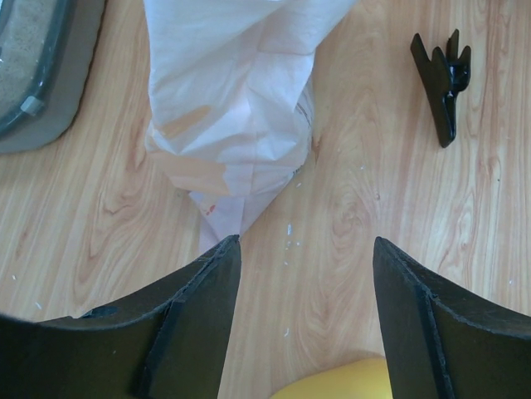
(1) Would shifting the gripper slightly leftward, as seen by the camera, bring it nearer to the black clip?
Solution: no
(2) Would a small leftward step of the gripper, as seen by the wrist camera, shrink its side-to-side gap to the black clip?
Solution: no
